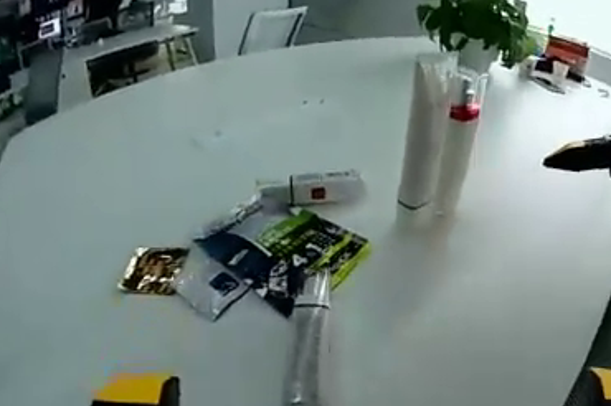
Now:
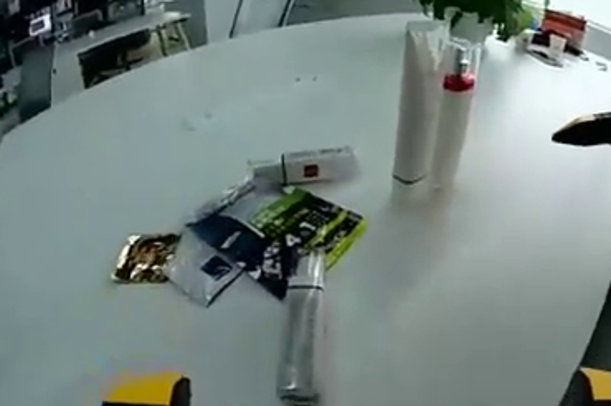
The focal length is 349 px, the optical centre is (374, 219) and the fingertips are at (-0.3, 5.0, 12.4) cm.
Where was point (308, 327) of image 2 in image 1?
[313, 345]
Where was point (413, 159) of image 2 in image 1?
[418, 186]
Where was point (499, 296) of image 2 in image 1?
[498, 320]
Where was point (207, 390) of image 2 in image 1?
[211, 400]
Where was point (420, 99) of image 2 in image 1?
[427, 130]
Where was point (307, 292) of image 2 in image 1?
[313, 311]
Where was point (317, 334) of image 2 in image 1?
[322, 351]
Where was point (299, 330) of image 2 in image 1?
[305, 347]
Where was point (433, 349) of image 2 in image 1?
[434, 369]
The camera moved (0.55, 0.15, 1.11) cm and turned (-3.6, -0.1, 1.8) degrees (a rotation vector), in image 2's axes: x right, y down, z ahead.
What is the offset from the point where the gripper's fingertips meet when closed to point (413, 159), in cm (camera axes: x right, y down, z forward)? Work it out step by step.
In image 1: (418, 186)
Lens distortion: small
Without the rotation = (418, 186) rotated by (3.6, 0.1, -1.8) degrees = (418, 162)
Parallax in x = 418 − 413 = 5 px, too small to triangulate
Depth ≈ 32.7 cm
Right of the camera ≈ 3.7 cm
Down from the camera ≈ -5.8 cm
Offset = (right, down, depth) − fingertips = (3.7, -5.8, 32.7) − (-0.3, 5.0, 12.4) = (4.0, -10.8, 20.3) cm
Would closing now pinch that exact spot? no
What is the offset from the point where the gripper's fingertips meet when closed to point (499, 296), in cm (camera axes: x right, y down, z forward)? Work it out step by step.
In image 1: (498, 320)
Lens distortion: too large to triangulate
Depth ≈ 28.5 cm
Right of the camera ≈ 10.9 cm
Down from the camera ≈ 6.7 cm
Offset = (right, down, depth) − fingertips = (10.9, 6.7, 28.5) − (-0.3, 5.0, 12.4) = (11.2, 1.7, 16.1) cm
Would closing now pinch that exact spot? no
